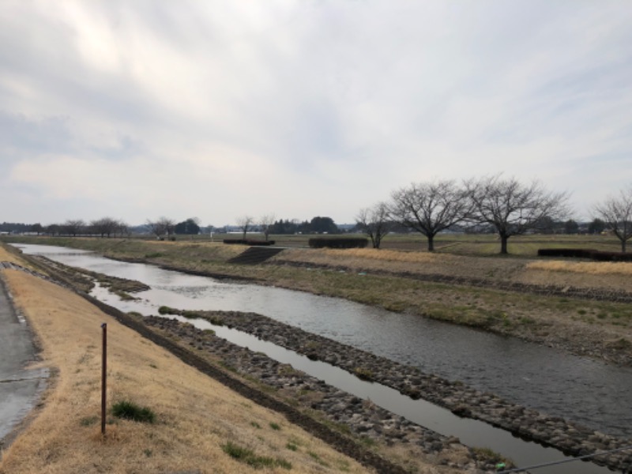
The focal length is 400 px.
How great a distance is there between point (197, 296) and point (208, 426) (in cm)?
2780

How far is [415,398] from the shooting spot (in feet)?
41.4

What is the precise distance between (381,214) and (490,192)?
16137 millimetres

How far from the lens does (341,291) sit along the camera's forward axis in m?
33.4

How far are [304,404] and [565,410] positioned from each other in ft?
24.9

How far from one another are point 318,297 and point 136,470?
27706mm

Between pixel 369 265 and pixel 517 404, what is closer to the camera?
pixel 517 404

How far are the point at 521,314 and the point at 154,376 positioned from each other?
19.6 metres

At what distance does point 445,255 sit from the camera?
122ft

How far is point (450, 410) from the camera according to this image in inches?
461

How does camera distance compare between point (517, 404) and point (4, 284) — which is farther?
point (4, 284)

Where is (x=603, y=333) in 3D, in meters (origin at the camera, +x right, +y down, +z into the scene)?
(12.87, 4.33, 17.73)

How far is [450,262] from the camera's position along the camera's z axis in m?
35.4

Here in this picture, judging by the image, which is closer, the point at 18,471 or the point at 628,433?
the point at 18,471

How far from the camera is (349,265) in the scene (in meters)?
43.0

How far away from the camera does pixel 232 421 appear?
319 inches

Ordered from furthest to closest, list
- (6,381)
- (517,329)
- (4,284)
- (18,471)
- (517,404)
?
1. (4,284)
2. (517,329)
3. (517,404)
4. (6,381)
5. (18,471)

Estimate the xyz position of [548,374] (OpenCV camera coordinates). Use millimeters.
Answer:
(8482, 4997, 14461)

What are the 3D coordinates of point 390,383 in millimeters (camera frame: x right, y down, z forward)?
(2567, 5039, 13641)

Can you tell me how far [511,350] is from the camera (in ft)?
57.7

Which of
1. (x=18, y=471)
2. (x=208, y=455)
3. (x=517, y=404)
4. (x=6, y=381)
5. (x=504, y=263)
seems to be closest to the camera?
(x=18, y=471)

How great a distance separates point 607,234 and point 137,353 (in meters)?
85.1

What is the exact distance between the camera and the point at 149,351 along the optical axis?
45.6 ft
